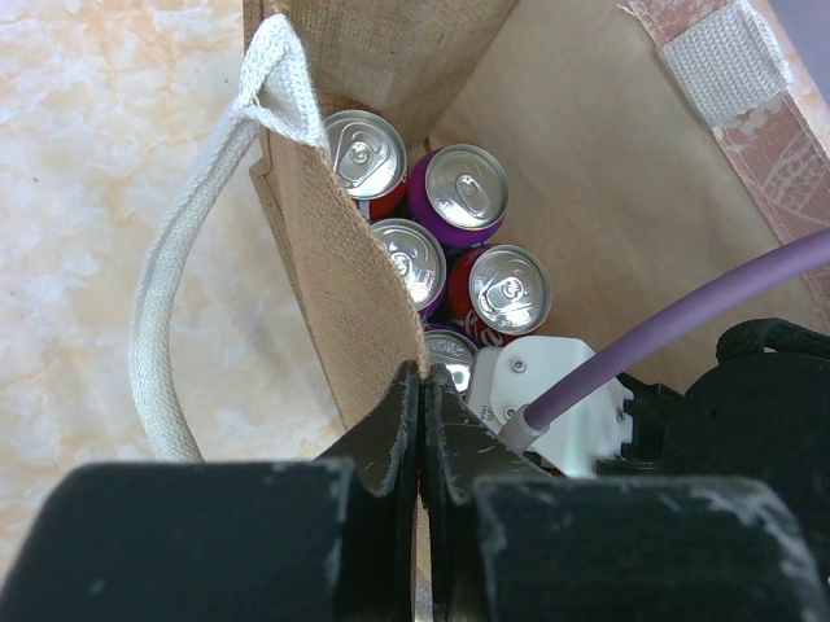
Query: Would choosing the pale strap handle @ (275, 78) be an error if the request was for whichever of the pale strap handle @ (275, 78) and the red Coke can @ (499, 294) is further left in the image?
Result: no
Query: If you walked around to the far side and faced the camera, would the pale strap handle @ (275, 78) be on your left or right relative to the beverage @ (457, 193)?
Result: right
Query: Suppose a sound pulse were emitted from the camera. Which would it hit sooner, the beverage @ (457, 193) or the pale strap handle @ (275, 78)?
Result: the pale strap handle
Query: If the picture were flipped upside down, would the red Coke can @ (499, 294) be above the pale strap handle @ (275, 78)?
Result: yes
